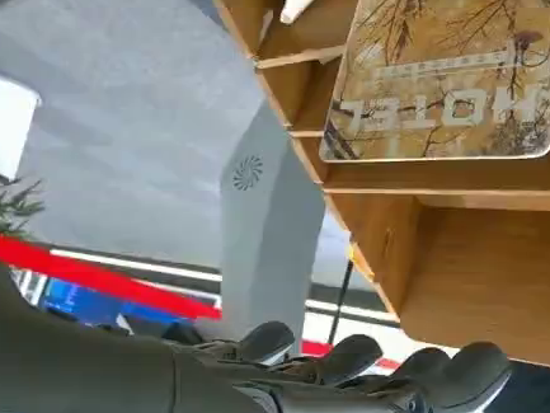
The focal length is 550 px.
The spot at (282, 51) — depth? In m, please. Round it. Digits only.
0.16
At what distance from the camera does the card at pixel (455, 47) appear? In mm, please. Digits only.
116
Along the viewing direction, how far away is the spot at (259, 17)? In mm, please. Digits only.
163
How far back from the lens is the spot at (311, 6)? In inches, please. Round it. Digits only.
6
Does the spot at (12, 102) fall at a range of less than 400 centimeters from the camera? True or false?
True
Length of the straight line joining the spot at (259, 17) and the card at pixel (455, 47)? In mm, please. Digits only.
67
